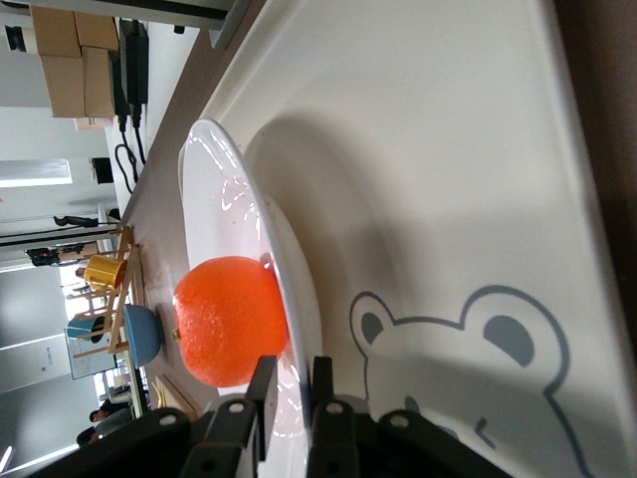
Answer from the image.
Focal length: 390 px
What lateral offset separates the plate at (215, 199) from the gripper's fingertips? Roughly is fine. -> 0.06 m left
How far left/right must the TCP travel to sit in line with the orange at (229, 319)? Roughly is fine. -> 0.04 m left
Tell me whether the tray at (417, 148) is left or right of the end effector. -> right
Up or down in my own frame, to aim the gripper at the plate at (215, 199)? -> up
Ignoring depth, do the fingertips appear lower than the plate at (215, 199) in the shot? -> yes
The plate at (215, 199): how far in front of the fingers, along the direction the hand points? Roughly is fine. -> 0.13 m
